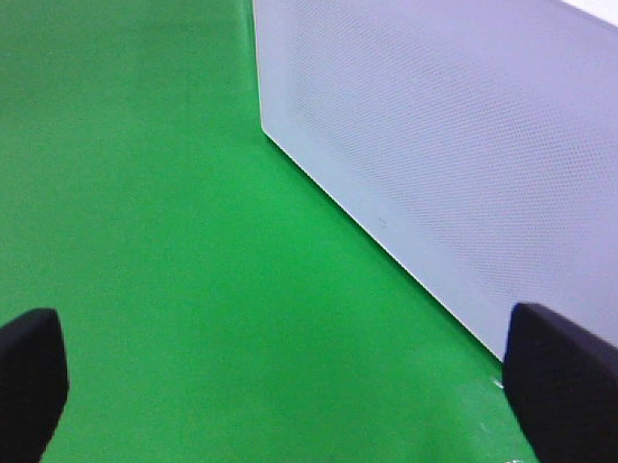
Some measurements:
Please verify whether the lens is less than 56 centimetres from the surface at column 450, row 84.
Yes.
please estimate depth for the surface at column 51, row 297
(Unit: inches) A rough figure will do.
17 inches.
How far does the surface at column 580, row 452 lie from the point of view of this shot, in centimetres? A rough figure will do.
10 centimetres.
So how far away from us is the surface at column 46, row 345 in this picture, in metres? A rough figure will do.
0.11 metres.
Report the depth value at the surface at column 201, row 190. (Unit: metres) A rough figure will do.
0.50 metres.
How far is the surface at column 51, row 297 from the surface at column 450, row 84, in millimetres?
335 millimetres.
